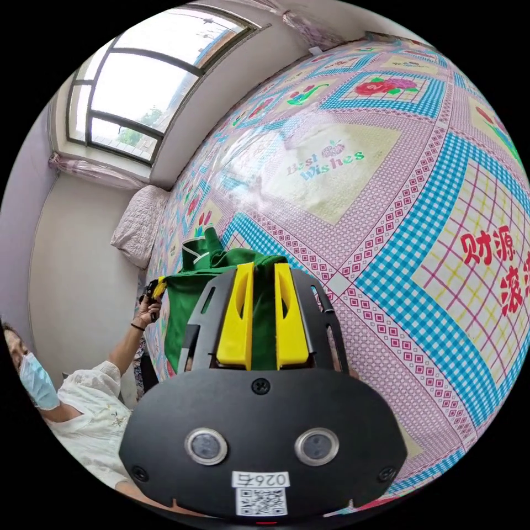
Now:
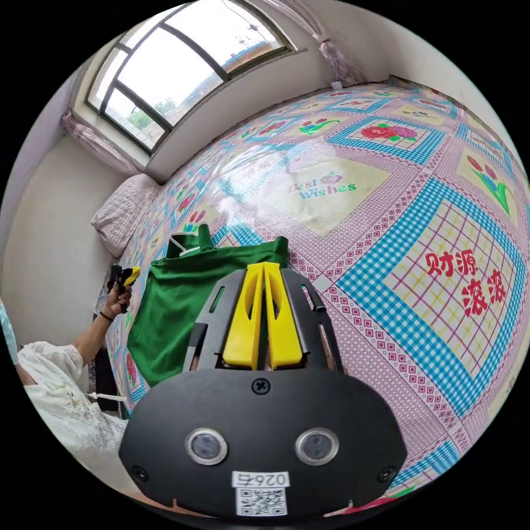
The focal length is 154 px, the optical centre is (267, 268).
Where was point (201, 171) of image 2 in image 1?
[201, 170]
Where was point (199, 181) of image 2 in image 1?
[201, 180]
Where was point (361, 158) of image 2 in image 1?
[363, 119]
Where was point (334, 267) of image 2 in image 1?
[351, 262]
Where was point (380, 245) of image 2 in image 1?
[405, 228]
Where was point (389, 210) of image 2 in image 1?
[409, 179]
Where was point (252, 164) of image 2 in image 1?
[246, 151]
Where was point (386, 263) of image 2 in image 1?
[415, 253]
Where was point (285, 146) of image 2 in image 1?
[276, 123]
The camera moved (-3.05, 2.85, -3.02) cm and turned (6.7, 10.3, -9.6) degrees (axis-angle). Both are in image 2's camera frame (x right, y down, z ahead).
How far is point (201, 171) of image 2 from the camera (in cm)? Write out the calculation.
Same point in image 1: (201, 170)
Lens distortion: too large to triangulate
Depth by eye ≈ 86.0 cm
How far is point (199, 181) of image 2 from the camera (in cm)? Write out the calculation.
Same point in image 1: (201, 180)
Lens distortion: too large to triangulate
Depth by eye ≈ 76.4 cm
